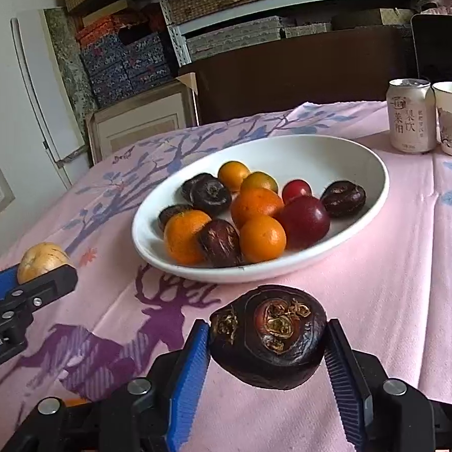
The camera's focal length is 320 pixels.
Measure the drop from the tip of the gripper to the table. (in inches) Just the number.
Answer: 2.4
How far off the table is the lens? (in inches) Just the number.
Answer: 6.6
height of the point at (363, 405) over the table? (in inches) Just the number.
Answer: 3.4
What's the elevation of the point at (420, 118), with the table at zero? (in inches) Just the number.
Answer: 1.7
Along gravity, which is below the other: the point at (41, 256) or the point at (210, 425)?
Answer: point at (210, 425)
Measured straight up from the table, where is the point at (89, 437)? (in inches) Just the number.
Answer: 4.0
